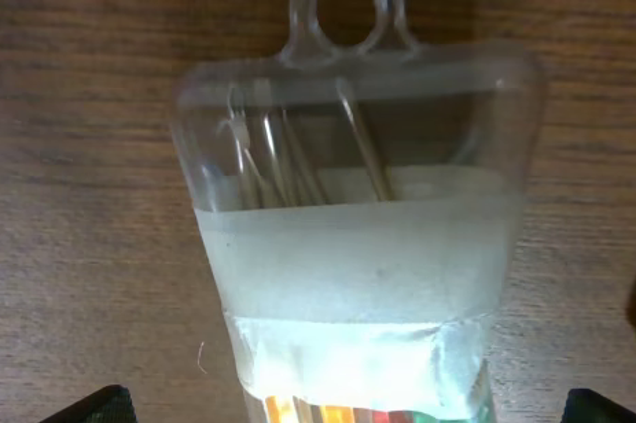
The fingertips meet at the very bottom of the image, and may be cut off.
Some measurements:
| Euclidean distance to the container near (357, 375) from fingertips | 0.008 metres |
